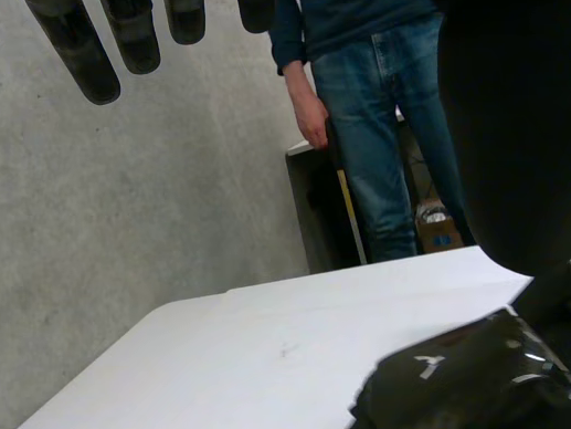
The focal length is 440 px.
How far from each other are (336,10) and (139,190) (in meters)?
0.640

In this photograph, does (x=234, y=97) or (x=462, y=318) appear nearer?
(x=462, y=318)

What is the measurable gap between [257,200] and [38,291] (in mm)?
840

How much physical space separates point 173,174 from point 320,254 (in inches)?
37.49

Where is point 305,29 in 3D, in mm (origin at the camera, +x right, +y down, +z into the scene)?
(51, -482, 1114)

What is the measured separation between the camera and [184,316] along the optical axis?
2.619 ft

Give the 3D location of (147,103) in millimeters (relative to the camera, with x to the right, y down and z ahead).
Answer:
(-335, -269, 1032)

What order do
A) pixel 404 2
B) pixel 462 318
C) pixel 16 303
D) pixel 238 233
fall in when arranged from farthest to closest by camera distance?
pixel 238 233 > pixel 404 2 > pixel 16 303 > pixel 462 318

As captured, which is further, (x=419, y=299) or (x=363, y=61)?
(x=363, y=61)

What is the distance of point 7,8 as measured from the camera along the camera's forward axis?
734mm

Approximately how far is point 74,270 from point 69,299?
51mm

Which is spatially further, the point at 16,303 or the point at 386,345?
the point at 16,303

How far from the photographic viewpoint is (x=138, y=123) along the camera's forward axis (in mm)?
988

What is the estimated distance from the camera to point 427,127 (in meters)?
1.106

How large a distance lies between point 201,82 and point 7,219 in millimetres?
757

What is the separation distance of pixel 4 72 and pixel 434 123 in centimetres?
93.4

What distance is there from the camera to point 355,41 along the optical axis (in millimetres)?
1066

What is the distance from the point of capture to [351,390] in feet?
1.461

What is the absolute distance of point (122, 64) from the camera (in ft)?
3.198

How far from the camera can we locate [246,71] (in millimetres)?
1593

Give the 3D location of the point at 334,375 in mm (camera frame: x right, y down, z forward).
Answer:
(53, 175, 478)

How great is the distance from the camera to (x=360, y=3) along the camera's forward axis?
3.367 ft

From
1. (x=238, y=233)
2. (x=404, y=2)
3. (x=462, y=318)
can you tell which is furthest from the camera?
(x=238, y=233)
